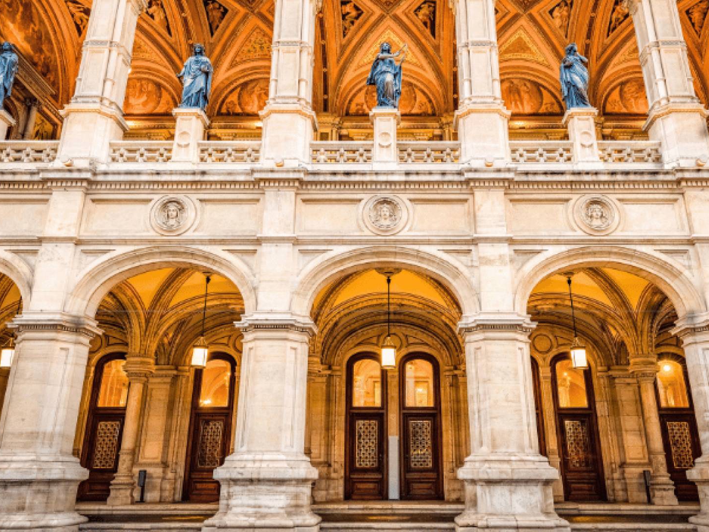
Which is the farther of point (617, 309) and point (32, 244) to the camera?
point (617, 309)

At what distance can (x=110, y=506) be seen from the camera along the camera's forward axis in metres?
14.1

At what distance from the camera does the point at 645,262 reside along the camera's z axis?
1090cm

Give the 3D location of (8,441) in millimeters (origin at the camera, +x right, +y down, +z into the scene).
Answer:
(-5736, 2910, 10105)

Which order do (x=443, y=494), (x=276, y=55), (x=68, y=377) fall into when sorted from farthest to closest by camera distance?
(x=443, y=494), (x=276, y=55), (x=68, y=377)

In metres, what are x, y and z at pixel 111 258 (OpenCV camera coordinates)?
(-4.51, -0.13, 11.27)

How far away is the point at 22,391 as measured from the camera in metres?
10.4

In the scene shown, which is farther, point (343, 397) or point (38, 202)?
point (343, 397)

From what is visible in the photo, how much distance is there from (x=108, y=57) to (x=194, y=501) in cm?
1091

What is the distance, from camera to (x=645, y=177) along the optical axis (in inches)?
442

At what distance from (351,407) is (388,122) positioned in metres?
8.16

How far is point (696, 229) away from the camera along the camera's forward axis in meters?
10.9

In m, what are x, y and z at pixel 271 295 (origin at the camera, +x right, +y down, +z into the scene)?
(-1.49, 0.53, 10.79)

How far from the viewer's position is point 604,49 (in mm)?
18160

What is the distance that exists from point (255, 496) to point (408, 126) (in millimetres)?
12469

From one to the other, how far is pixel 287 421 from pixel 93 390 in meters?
9.37

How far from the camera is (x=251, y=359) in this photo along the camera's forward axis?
10435 mm

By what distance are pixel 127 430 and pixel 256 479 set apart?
23.5 ft

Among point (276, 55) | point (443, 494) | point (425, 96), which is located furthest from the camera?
point (425, 96)

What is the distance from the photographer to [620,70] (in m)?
18.4

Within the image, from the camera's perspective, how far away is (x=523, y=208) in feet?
37.3

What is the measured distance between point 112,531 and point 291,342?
4.21 m
